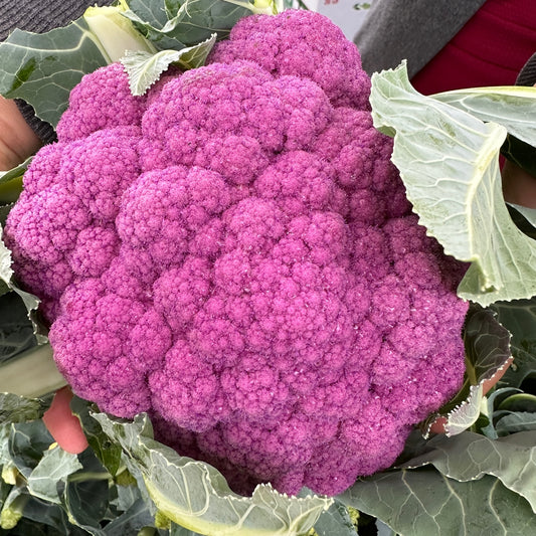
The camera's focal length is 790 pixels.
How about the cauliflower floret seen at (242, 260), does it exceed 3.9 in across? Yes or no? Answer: yes
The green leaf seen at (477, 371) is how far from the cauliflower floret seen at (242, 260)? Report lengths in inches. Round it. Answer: Around 5 in, point to point.
